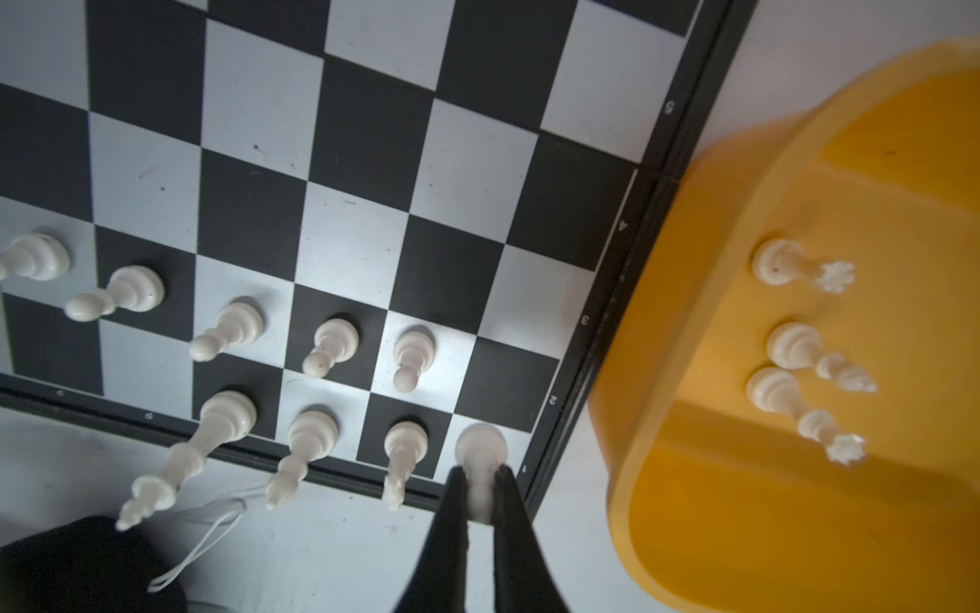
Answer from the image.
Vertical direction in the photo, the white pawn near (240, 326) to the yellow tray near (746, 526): down.
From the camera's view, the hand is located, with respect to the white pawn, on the right.
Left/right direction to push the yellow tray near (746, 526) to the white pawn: left.
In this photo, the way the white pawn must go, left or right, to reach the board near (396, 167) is right.
